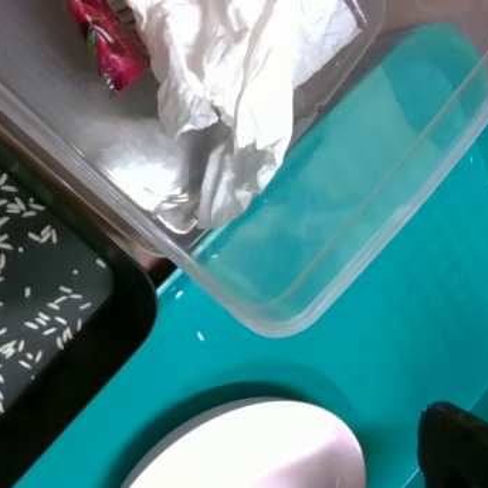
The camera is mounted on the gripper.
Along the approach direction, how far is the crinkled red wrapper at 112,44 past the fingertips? 4.2 inches in the pointing direction.
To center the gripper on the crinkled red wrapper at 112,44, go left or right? Looks like left.
